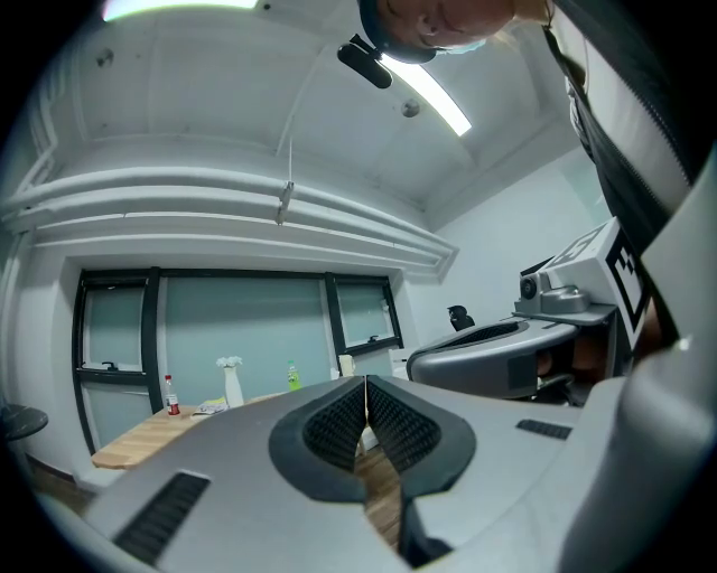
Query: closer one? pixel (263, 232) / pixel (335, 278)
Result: Pixel (263, 232)
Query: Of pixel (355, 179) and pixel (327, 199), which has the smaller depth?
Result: Pixel (327, 199)
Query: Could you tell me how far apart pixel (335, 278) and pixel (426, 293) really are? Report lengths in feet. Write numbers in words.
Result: Five feet
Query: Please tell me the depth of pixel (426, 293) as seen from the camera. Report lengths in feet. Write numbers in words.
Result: Eight feet
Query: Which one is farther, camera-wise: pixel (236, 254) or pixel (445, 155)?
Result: Pixel (445, 155)
